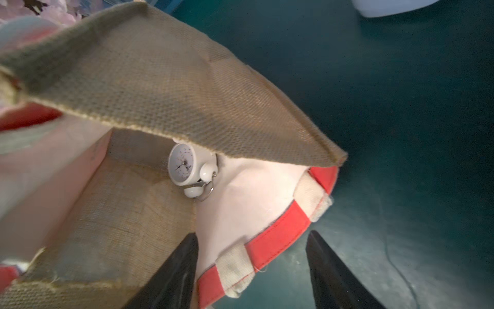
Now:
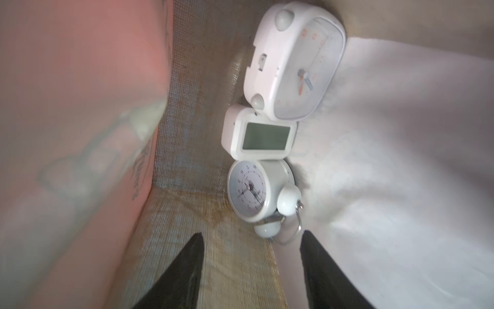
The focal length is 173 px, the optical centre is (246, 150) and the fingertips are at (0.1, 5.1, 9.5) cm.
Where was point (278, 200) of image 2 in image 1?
[200, 170]
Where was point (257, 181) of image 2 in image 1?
[190, 159]
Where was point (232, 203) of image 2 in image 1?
[170, 174]
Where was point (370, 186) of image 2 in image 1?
[252, 163]
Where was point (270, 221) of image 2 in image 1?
[195, 186]
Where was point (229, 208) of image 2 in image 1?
[167, 178]
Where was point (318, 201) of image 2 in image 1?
[227, 173]
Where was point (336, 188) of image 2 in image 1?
[237, 165]
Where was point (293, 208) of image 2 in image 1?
[210, 177]
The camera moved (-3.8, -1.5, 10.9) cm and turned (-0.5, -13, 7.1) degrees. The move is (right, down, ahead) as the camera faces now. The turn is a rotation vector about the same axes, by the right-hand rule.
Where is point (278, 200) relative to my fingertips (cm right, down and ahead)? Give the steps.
Match in image 1: (200, 170)
Lens distortion: small
Without the rotation = (200, 170) rotated by (0.5, 13, -7.1) degrees = (243, 171)
Disparity in x = 243 - 278 = -35 px
Pixels from centre = 243 - 246 = -3 px
Depth = (focal length · move right - pixels from centre · move ahead) / disparity = (173 · (-3.8) - (-3) · 10.9) / (-35) = (-657.4 - (-32.7)) / (-35) = -624.7 / (-35) = 17.8 cm
Right of the camera ≈ 3.3 cm
Down from the camera ≈ 4.8 cm
From the fingertips = (right, down, depth) - fingertips = (3.3, 4.8, 17.8) - (0.1, 5.1, 9.5) = (3.2, -0.3, 8.3) cm
Between the fingers? no
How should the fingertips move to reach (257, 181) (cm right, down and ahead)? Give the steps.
Match in image 1: (190, 159)
Lens distortion: small
Without the rotation = (190, 159) rotated by (0.5, 13, -7.1) degrees = (232, 161)
Disparity in x = 232 - 257 = -25 px
Pixels from centre = 232 - 246 = -14 px
Depth = (focal length · move right - pixels from centre · move ahead) / disparity = (173 · (-3.8) - (-14) · 10.9) / (-25) = (-657.4 - (-152.6)) / (-25) = -504.8 / (-25) = 20.2 cm
Right of the camera ≈ 1.3 cm
Down from the camera ≈ 3.4 cm
From the fingertips = (right, down, depth) - fingertips = (1.3, 3.4, 20.2) - (0.1, 5.1, 9.5) = (1.2, -1.7, 10.7) cm
Between the fingers? no
